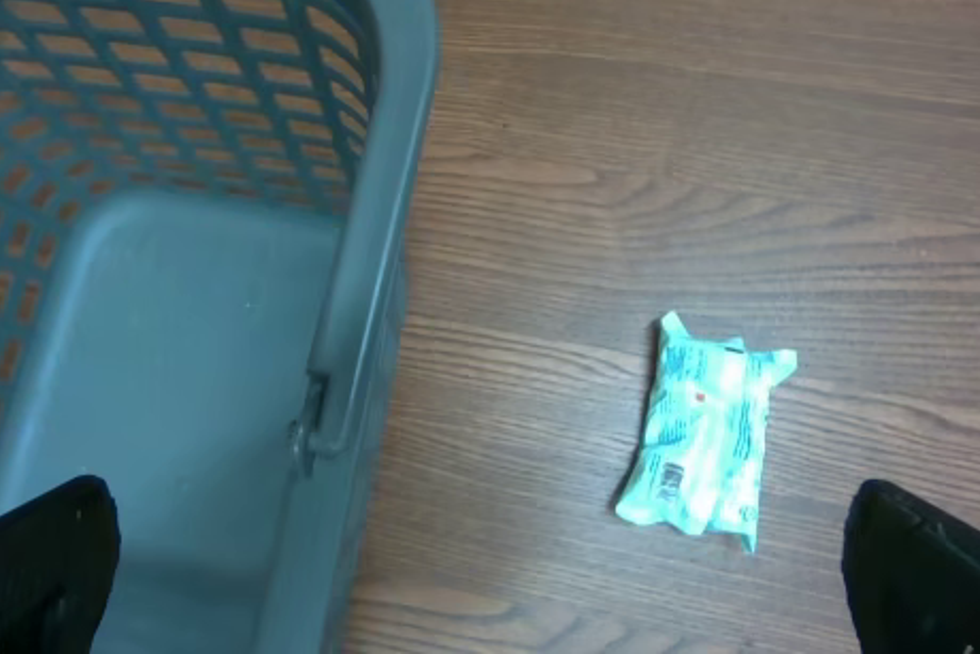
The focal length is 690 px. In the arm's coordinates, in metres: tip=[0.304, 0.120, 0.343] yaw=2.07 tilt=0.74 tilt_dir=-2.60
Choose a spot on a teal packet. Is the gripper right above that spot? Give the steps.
Teal packet: pixel (706, 452)
Spot straight below the gripper: (492, 481)
Error right in the picture ≈ 0.124 m
Error up in the picture ≈ 0.017 m
Picture right, in the arm's axes = (cos(yaw), sin(yaw)) = (cos(2.07), sin(2.07)) = (-0.479, 0.878)
Picture up, in the arm's axes = (-sin(yaw), cos(yaw)) = (-0.878, -0.479)
Move = error right × picture right + error up × picture up = 0.124 × (-0.479, 0.878) + 0.017 × (-0.878, -0.479) = (-0.074, 0.101) m
Target = tip + move = (0.304, 0.120) + (-0.074, 0.101) = (0.230, 0.221) m
Length of the move = √((-0.074)² + 0.101²) = 0.125 m
Lined up (within 0.02 m)? 0.125 ≥ 0.02, so no
